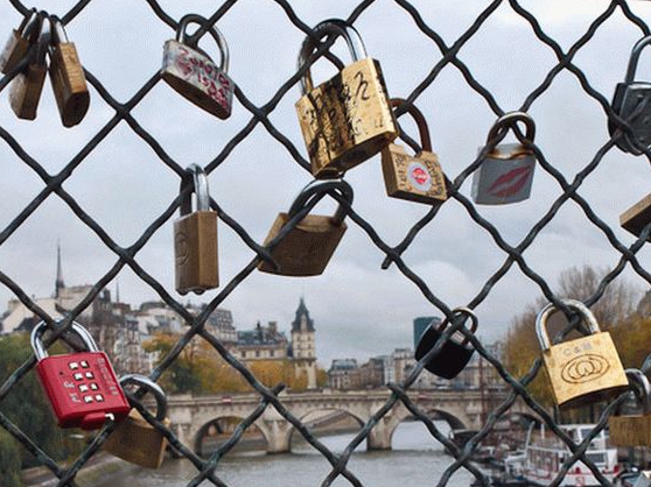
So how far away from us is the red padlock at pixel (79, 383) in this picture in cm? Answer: 82.1cm
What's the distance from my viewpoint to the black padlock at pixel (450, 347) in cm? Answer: 95.3cm
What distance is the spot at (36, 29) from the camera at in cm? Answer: 83.8cm
